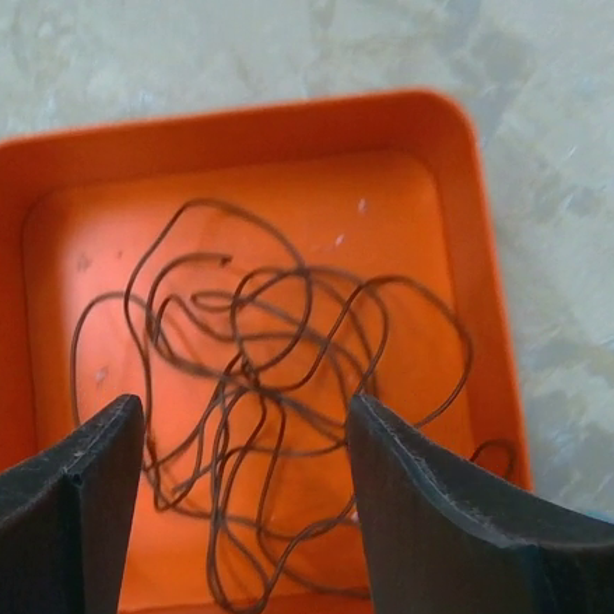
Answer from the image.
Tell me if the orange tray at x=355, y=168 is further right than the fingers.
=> Yes
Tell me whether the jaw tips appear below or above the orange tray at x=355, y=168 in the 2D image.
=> Below
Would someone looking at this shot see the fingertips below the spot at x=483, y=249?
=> Yes
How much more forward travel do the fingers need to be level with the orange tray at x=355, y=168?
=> 5.6 inches
